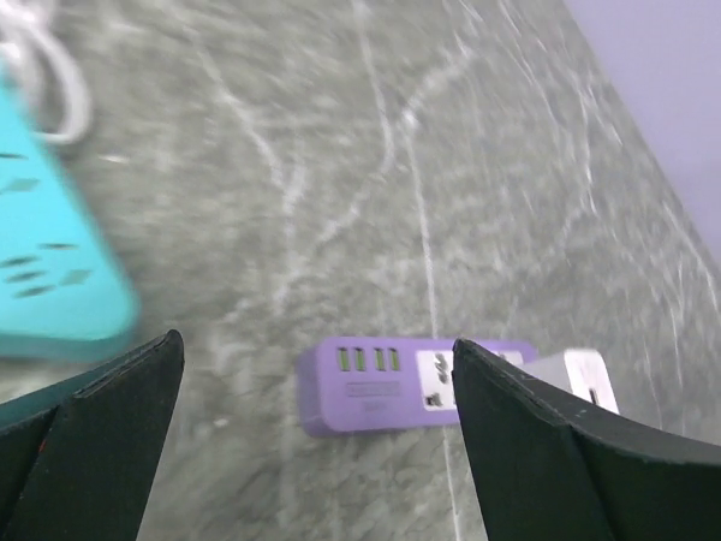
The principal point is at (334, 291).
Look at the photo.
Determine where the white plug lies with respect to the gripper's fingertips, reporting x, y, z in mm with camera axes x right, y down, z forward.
(129, 23, 89)
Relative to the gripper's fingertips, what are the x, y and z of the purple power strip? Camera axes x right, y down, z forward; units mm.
(20, 30, 96)
